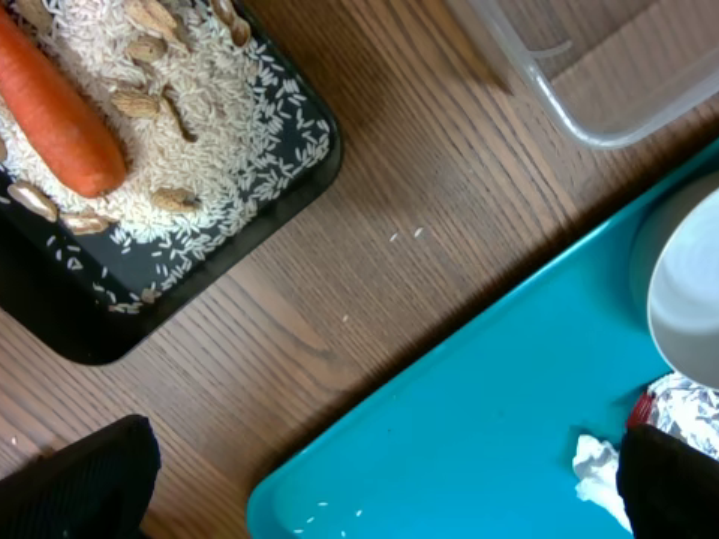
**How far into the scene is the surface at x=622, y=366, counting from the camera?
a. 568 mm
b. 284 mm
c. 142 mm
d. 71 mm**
b

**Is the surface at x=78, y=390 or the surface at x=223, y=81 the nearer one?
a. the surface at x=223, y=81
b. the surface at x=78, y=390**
a

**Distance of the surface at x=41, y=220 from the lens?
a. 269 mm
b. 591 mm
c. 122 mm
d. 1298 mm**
a

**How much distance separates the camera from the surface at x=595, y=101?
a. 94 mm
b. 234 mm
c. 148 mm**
b

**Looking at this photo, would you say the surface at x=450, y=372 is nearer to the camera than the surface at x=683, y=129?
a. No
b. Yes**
a

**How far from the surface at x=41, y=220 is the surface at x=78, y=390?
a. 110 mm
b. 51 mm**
a

